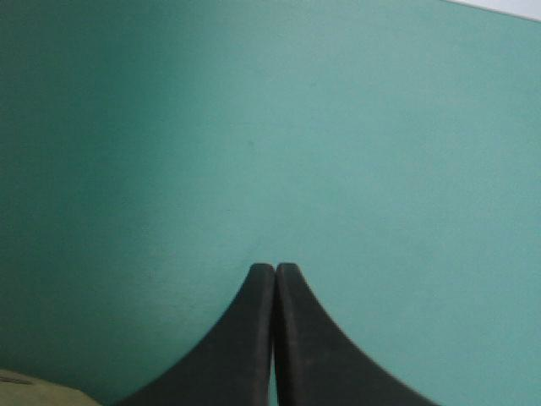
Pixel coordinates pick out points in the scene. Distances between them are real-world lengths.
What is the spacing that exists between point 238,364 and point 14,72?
1.357ft

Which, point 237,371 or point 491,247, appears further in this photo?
point 491,247

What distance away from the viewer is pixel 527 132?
393mm

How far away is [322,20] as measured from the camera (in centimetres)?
42.9

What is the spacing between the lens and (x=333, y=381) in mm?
66

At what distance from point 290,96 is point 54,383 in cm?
30.4

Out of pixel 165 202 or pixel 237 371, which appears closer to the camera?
pixel 237 371

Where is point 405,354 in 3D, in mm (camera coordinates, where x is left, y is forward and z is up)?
(-107, 331, -135)

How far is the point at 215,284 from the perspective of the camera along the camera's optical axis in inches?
13.36

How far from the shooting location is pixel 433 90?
0.406m

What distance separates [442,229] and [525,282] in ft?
0.254

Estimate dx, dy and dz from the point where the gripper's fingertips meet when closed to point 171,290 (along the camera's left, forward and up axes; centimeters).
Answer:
(8.0, 21.4, -5.4)

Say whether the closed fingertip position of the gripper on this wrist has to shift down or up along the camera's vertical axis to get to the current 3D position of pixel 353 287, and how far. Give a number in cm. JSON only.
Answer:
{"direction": "down", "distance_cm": 5.4}

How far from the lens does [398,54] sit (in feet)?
1.375

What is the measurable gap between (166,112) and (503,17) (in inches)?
14.03

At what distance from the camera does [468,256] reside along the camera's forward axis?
0.358m

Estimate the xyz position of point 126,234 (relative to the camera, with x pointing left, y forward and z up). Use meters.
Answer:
(0.119, 0.349, -0.043)

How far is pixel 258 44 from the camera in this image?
41.7cm

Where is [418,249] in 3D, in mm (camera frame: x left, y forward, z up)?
(-127, 359, -57)

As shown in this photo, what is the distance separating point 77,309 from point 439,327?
287 mm

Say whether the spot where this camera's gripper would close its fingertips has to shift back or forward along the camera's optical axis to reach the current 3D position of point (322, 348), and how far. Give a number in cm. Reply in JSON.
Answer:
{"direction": "back", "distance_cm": 4.5}

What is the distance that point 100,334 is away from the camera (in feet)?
1.060

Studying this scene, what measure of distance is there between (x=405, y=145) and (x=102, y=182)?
10.75 inches

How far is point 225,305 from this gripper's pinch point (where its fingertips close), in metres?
0.225

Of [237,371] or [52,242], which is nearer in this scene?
[237,371]
